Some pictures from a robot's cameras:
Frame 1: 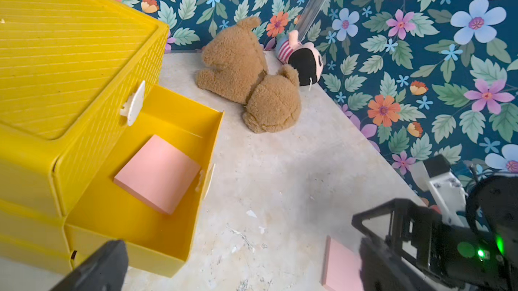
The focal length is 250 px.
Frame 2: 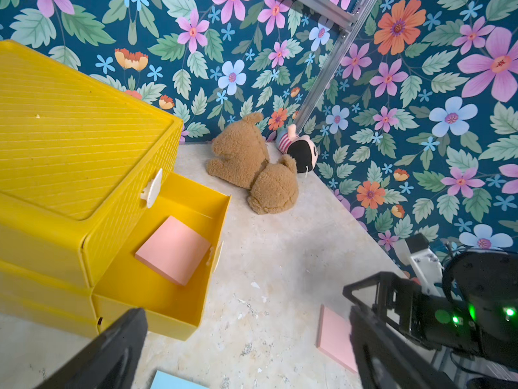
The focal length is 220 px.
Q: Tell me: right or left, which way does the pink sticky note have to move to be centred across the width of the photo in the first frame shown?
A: right
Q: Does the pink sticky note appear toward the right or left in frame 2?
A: left
